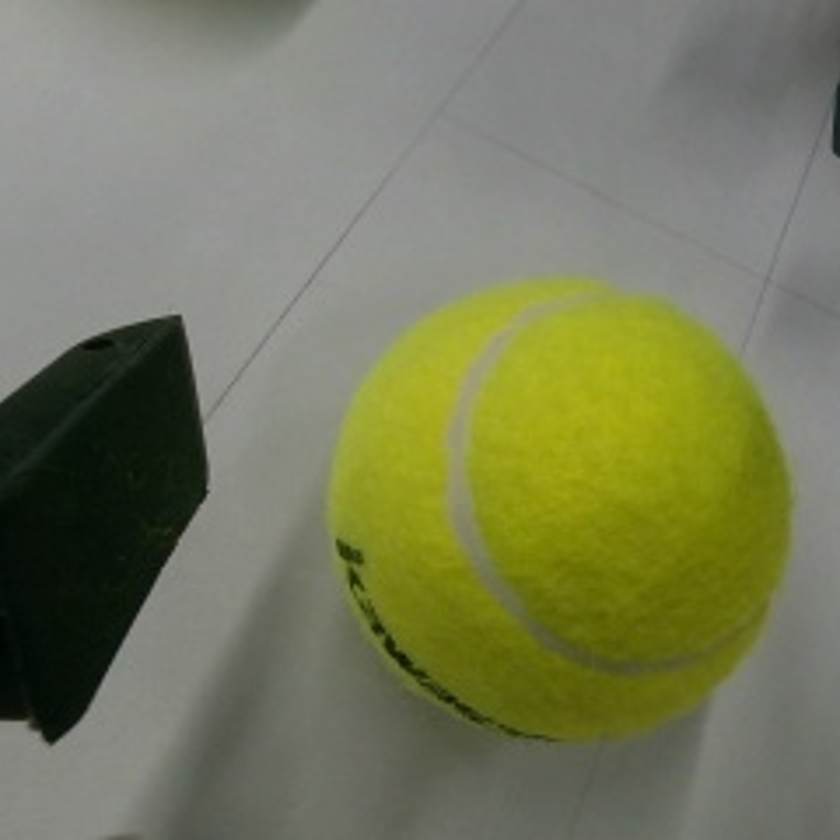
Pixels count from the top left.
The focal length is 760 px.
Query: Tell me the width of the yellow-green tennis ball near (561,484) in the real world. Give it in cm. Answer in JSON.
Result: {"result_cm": 5.9}
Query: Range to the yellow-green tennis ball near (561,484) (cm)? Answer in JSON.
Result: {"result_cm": 8.3}
